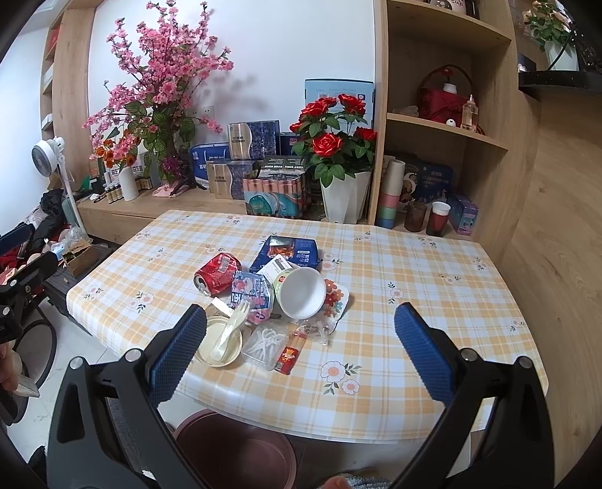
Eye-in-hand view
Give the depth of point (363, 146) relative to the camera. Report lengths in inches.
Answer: 24.5
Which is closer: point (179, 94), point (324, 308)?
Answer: point (324, 308)
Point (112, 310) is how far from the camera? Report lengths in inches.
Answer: 15.7
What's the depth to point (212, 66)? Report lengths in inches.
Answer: 27.4
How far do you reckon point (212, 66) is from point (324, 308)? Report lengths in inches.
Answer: 38.2
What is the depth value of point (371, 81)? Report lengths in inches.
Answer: 29.8
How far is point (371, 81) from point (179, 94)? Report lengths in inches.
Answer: 34.5
